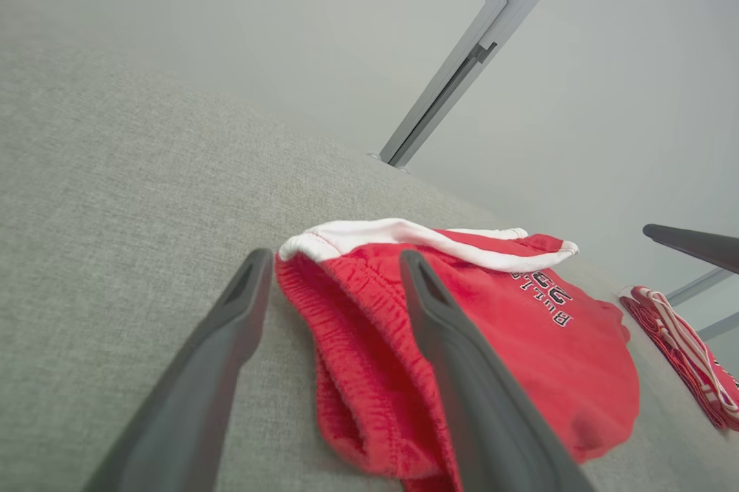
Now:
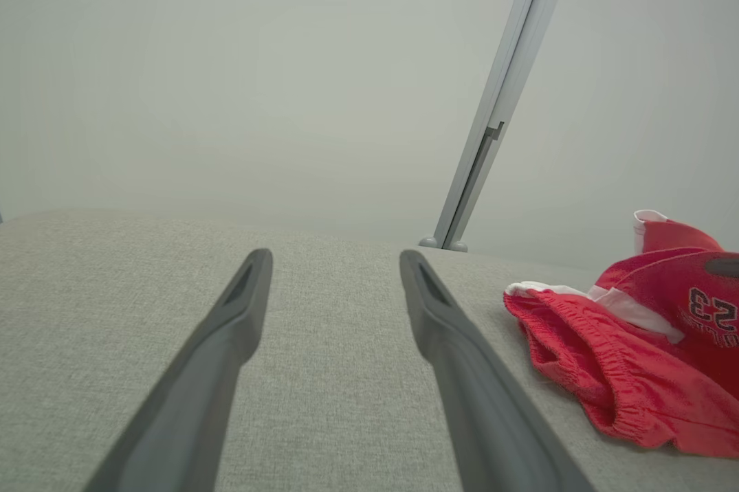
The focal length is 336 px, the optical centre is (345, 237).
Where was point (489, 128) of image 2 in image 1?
[478, 47]
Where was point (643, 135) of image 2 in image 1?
[614, 110]
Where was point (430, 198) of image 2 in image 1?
[390, 108]
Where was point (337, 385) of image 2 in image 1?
hidden
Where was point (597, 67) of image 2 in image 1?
[610, 17]
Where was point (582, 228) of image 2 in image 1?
[521, 187]
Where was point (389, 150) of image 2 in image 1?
[362, 31]
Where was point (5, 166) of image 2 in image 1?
out of view
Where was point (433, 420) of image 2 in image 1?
hidden
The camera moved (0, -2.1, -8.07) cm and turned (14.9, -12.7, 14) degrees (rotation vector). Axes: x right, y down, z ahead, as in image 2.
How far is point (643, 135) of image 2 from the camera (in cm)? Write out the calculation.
Match in image 1: (614, 110)
Lens distortion: too large to triangulate
Estimated depth ~ 63.5 cm
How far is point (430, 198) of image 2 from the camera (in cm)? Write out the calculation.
Match in image 1: (390, 108)
Lens distortion: small
Corrected for the turn = (390, 108) rotated by (-14.9, 12.7, -14) degrees = (441, 181)
Disparity in y = 181 - 198 = -17 px
Pixels from centre = 181 - 237 = -56 px
Depth = (focal length * move down - pixels from centre * move ahead) / disparity = (336 * (-2.1) - (-56) * (-8.07)) / (-17) = (-705.6 - 451.92) / (-17) = -1157.52 / (-17) = 68.1 cm
